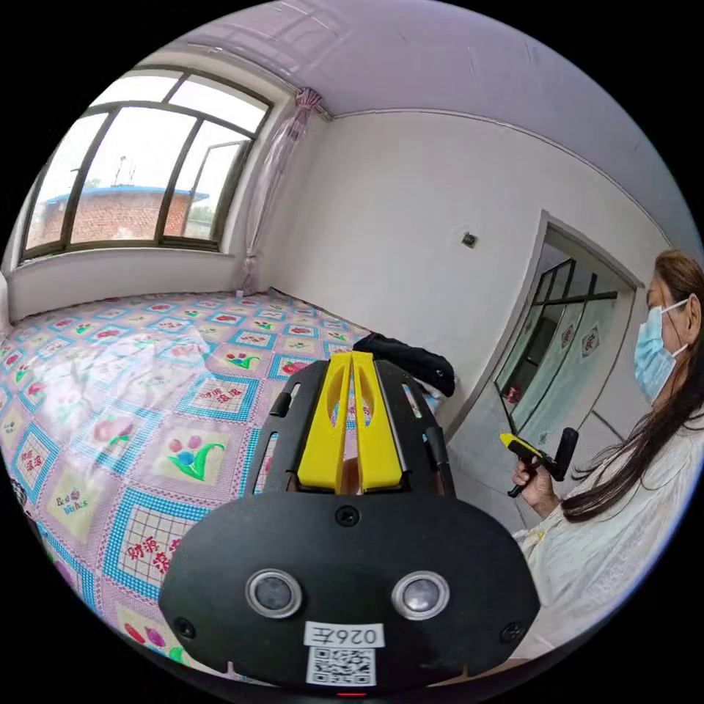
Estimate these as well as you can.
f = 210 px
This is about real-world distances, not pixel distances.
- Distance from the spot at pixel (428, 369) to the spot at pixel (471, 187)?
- 148 cm
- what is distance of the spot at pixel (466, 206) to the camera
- 120 cm
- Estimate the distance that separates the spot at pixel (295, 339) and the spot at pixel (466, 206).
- 161 cm
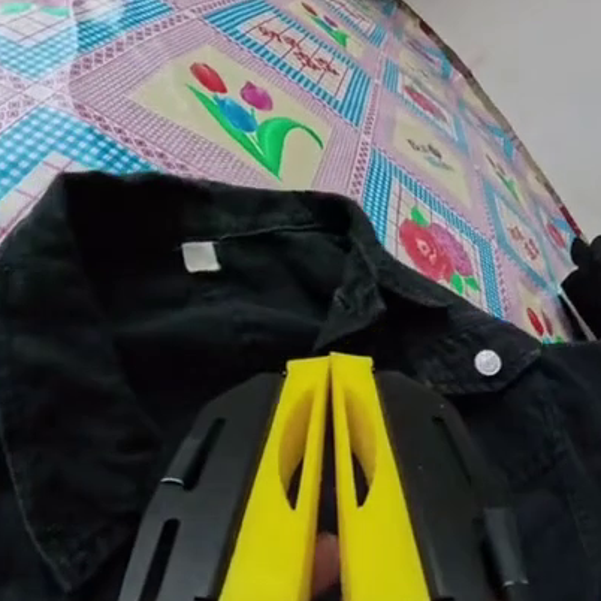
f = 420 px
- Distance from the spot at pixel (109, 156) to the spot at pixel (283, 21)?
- 51 cm
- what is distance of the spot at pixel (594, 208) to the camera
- 111 cm
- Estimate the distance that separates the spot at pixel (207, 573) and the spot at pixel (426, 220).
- 50 cm
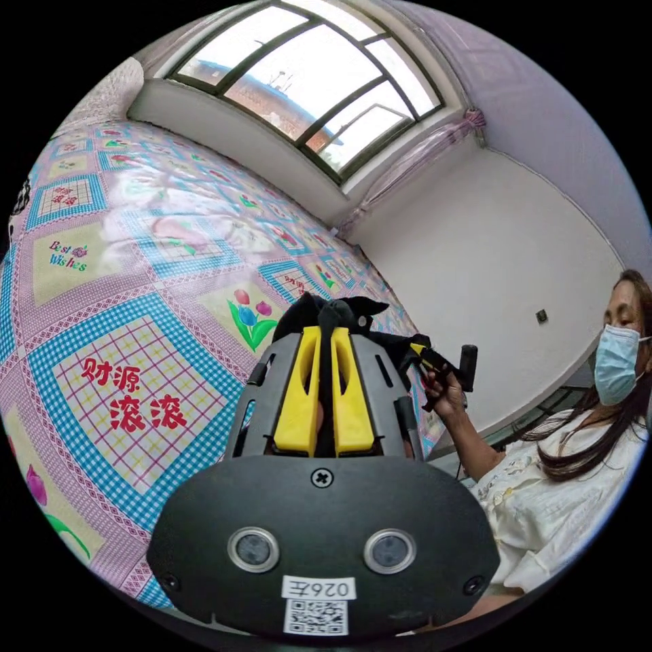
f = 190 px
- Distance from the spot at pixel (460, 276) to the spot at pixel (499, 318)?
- 51 cm
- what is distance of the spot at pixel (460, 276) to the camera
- 146 cm
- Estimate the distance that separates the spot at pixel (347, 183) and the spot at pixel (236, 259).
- 194 cm
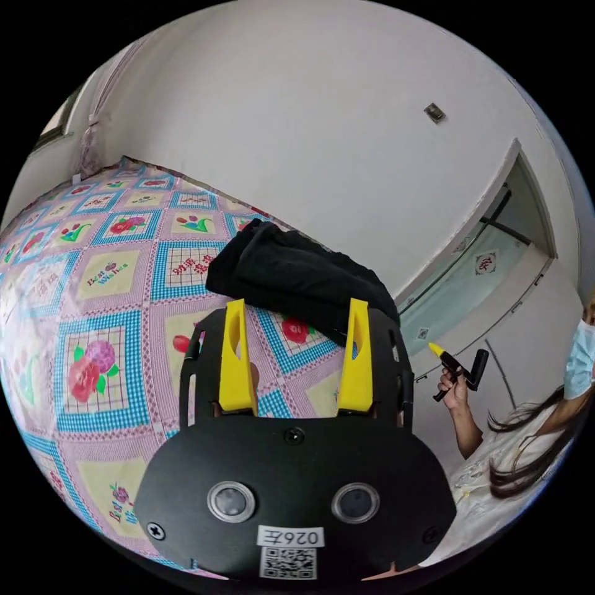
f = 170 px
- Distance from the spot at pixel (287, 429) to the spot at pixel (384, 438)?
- 3 cm
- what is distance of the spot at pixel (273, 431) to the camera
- 5 cm
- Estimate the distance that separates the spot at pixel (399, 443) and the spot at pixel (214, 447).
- 6 cm
